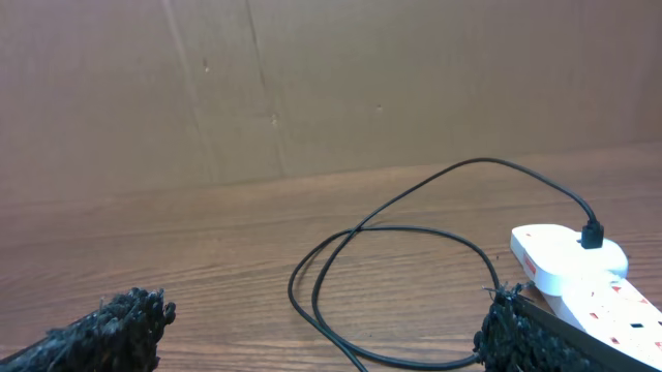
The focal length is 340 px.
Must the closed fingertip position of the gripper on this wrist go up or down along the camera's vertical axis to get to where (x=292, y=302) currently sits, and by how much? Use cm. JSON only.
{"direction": "down", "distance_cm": 8.7}

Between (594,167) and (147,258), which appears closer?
(147,258)

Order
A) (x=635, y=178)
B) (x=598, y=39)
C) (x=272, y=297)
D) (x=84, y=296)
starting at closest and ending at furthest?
1. (x=272, y=297)
2. (x=84, y=296)
3. (x=635, y=178)
4. (x=598, y=39)

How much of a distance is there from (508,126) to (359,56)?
28.3cm

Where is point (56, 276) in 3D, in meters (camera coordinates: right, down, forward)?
(-0.385, 0.131, 0.471)

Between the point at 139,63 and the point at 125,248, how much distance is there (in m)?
0.328

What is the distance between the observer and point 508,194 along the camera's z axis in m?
0.480

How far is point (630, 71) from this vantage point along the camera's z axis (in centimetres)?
52.0

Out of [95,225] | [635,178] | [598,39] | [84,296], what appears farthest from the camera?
[95,225]

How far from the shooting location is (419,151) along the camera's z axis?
2.005 ft

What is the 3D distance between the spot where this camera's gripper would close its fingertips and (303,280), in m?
0.299

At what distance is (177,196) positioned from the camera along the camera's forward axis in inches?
26.04

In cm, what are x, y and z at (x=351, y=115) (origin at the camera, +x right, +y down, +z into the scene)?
(4.1, -12.3, 59.7)

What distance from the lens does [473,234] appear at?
0.411 metres

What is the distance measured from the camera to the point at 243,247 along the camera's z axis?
464 mm

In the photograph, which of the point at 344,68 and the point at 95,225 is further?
the point at 95,225

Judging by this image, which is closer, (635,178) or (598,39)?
(635,178)

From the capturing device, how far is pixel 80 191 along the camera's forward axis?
0.722m

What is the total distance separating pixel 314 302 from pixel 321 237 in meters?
0.122

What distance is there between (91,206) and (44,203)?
156 millimetres

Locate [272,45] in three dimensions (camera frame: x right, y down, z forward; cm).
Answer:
(-9.3, -23.3, 56.3)

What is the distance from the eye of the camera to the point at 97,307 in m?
0.396

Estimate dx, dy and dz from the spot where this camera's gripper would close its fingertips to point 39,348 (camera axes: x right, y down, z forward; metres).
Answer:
(-0.051, -0.006, -0.036)

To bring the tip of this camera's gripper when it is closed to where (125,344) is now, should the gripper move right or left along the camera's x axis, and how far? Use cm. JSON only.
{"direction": "left", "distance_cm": 4.7}

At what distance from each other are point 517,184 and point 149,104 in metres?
0.650

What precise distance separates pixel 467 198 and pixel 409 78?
0.223m

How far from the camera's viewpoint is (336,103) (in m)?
0.592
